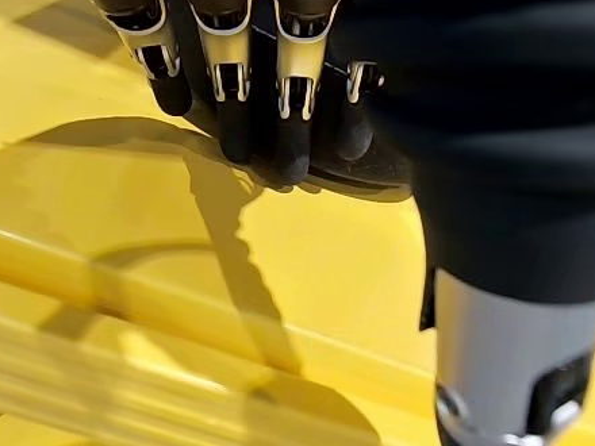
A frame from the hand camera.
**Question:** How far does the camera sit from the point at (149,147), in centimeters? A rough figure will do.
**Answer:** approx. 15 centimeters

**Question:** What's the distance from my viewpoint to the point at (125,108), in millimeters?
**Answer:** approx. 159 millimeters

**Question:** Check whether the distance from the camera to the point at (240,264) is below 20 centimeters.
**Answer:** yep

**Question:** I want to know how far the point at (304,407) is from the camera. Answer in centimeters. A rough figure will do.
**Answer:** approx. 11 centimeters

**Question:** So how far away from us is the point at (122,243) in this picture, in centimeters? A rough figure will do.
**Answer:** approx. 12 centimeters

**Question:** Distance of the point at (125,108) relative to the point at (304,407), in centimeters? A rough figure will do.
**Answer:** approx. 12 centimeters

